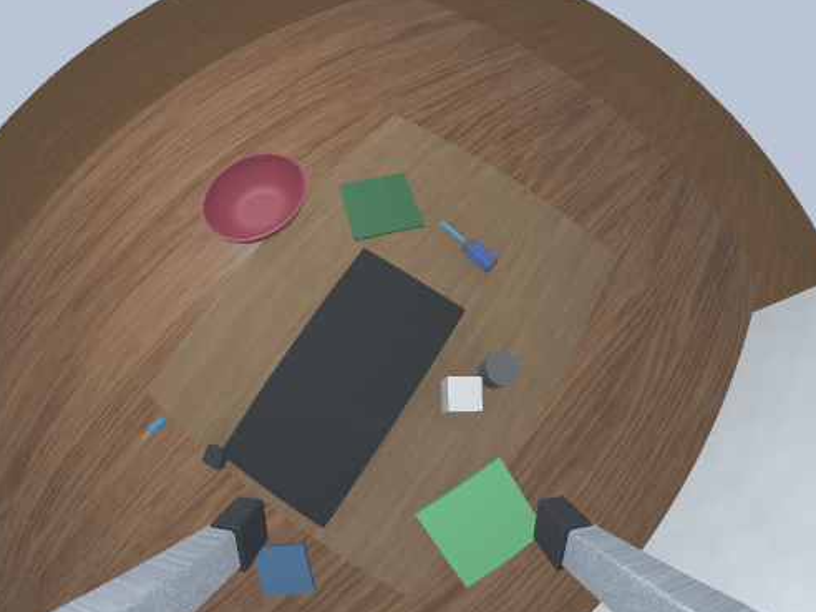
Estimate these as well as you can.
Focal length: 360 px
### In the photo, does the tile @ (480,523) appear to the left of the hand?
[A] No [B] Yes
A

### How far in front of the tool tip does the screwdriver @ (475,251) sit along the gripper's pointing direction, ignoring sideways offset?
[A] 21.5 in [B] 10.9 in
B

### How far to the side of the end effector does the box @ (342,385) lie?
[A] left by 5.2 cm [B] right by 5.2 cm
A

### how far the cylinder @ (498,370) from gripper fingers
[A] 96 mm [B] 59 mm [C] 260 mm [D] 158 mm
C

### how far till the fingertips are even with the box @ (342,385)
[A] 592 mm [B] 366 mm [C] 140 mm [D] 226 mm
D

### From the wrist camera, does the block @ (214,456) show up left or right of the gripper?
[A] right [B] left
B

